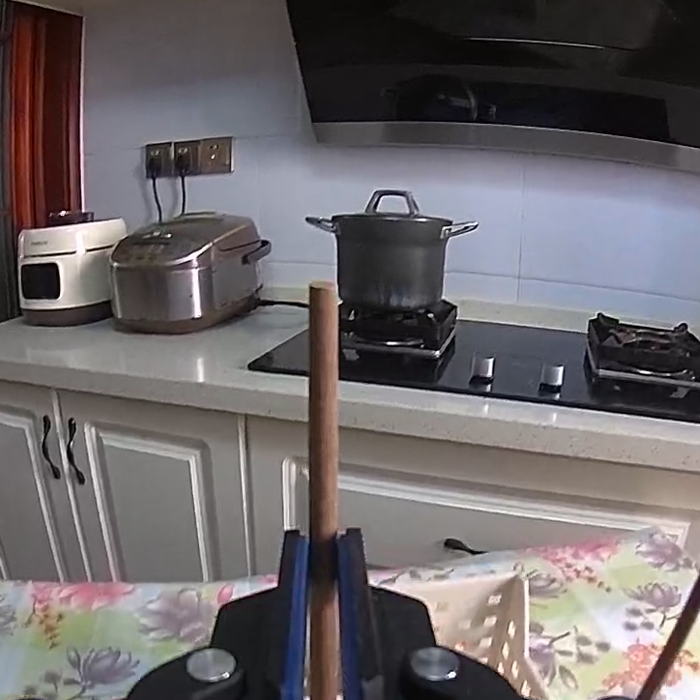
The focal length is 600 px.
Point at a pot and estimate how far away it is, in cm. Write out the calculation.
Pixel: (387, 253)
Endpoints: (307, 217), (443, 277)
Size in the image = sqrt((443 - 307)^2 + (277 - 217)^2) = 149 px
Actual size ≈ 25.1 cm
Depth = focal length * actual size / size in the image = 600 * 25.1 / 149 = 101.1 cm
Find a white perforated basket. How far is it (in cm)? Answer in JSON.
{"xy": [479, 615], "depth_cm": 33.7}
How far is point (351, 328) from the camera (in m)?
0.992
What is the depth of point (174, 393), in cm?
87.3
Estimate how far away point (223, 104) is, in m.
1.293
